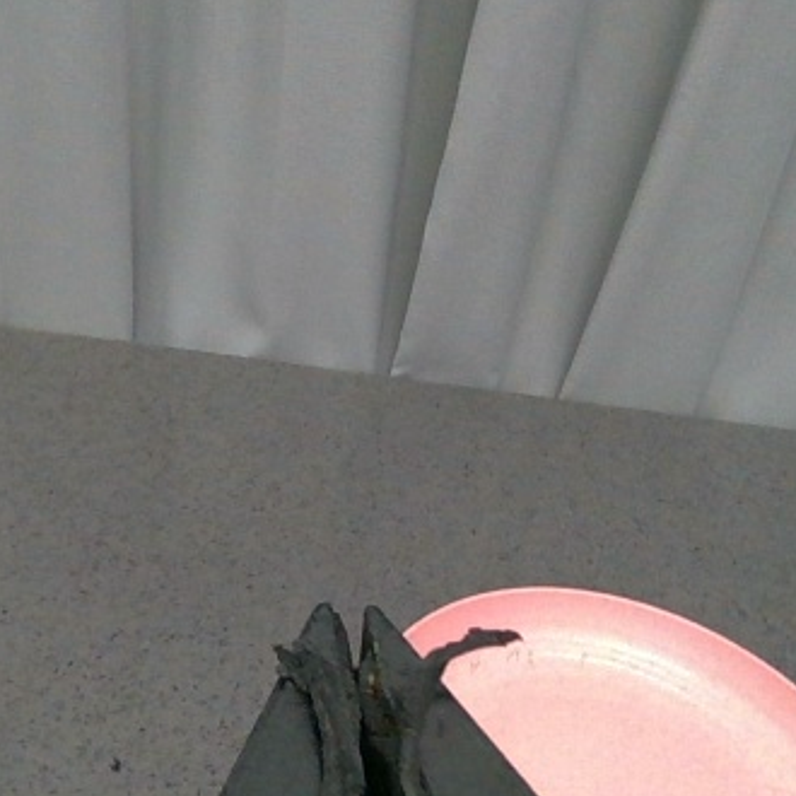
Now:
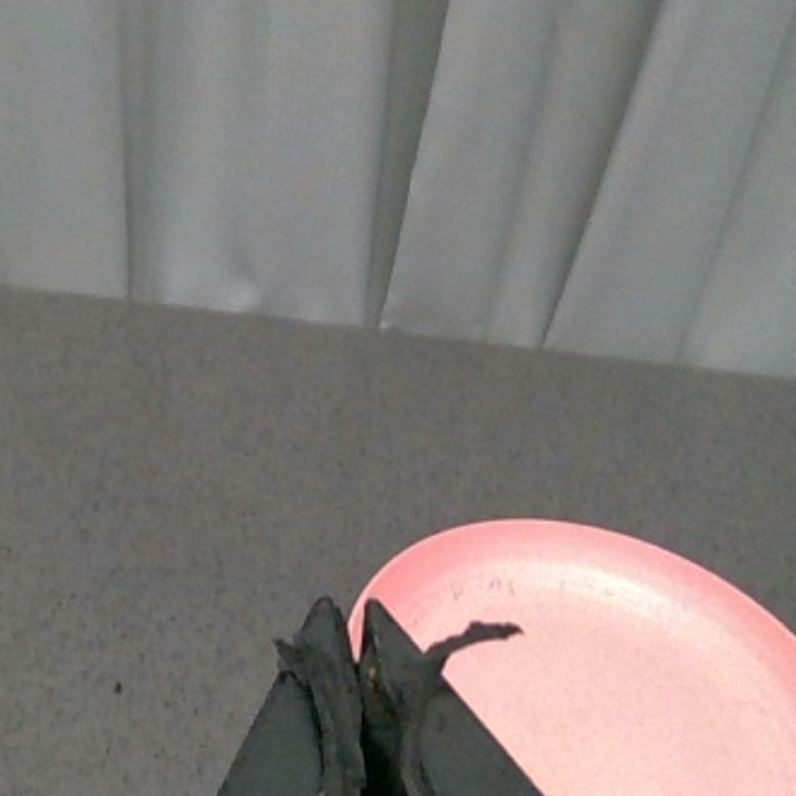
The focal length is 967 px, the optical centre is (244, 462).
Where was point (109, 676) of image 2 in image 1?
[107, 753]
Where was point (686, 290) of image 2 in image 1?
[708, 341]
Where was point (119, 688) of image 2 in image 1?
[117, 766]
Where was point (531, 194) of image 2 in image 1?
[550, 241]
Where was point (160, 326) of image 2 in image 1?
[166, 371]
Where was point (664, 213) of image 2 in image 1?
[687, 263]
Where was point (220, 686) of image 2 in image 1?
[224, 765]
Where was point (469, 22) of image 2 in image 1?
[488, 67]
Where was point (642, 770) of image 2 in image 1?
out of view
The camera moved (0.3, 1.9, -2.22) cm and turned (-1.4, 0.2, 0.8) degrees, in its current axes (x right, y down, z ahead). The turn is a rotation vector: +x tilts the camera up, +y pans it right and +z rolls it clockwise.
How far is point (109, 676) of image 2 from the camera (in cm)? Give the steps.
In image 1: (107, 753)
Lens distortion: small
Corrected for the turn = (107, 753) rotated by (1.4, -0.2, -0.8) degrees = (108, 729)
Disparity in y = 729 - 676 = 53 px
Pixels from centre = 729 - 462 = 267 px
Depth = (focal length * move down - pixels from centre * move ahead) / disparity = (967 * 1.9 - 267 * (-2.22)) / 53 = (1837.3 - (-592.74)) / 53 = 2430.04 / 53 = 45.8 cm
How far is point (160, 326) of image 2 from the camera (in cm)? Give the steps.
In image 1: (166, 371)
Lens distortion: small
Corrected for the turn = (166, 371) rotated by (1.4, -0.2, -0.8) degrees = (161, 348)
Disparity in y = 348 - 326 = 22 px
Pixels from centre = 348 - 462 = -114 px
Depth = (focal length * move down - pixels from centre * move ahead) / disparity = (967 * 1.9 - (-114) * (-2.22)) / 22 = (1837.3 - 253.08) / 22 = 1584.22 / 22 = 72.0 cm
